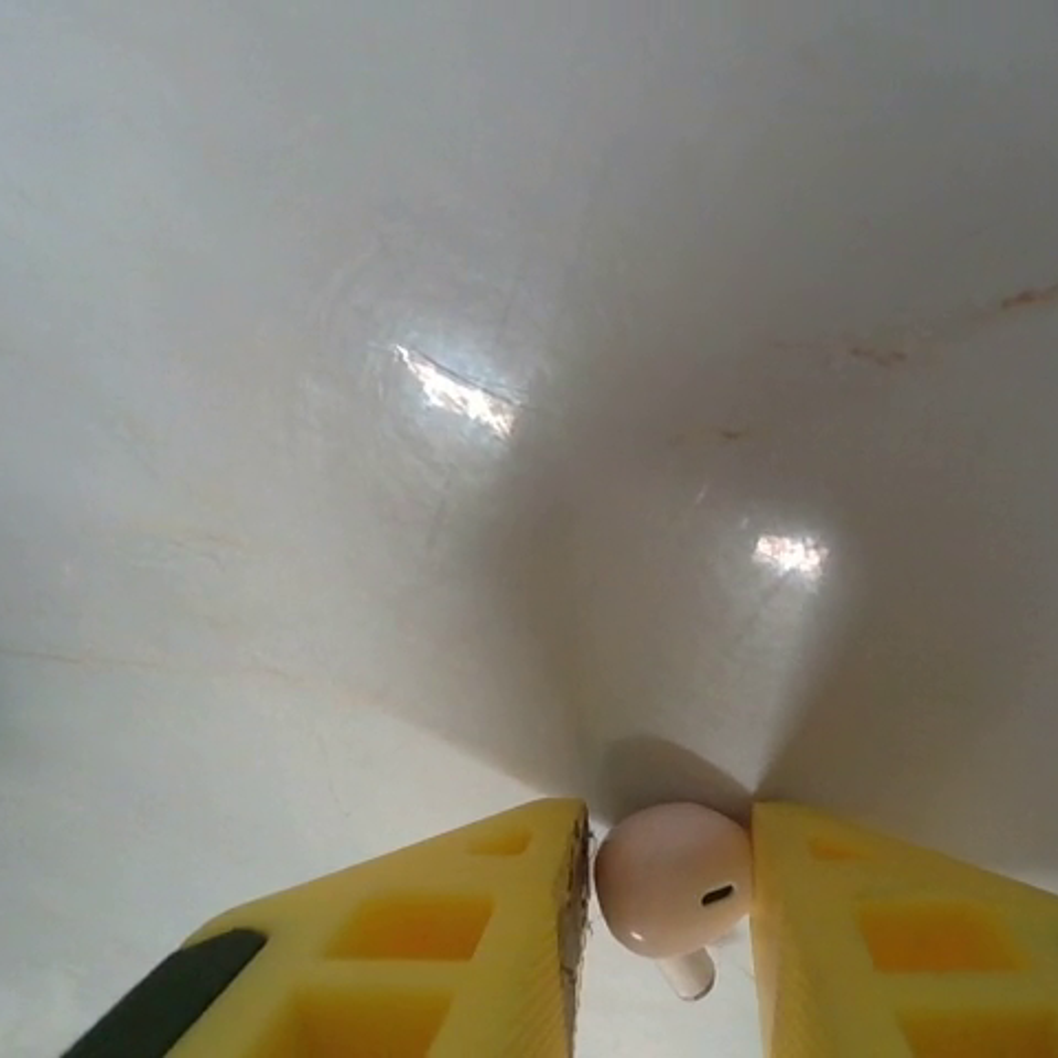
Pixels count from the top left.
Prompt: need width of the pale pink earbud at pixel (671,876)
Response: 1.7 centimeters

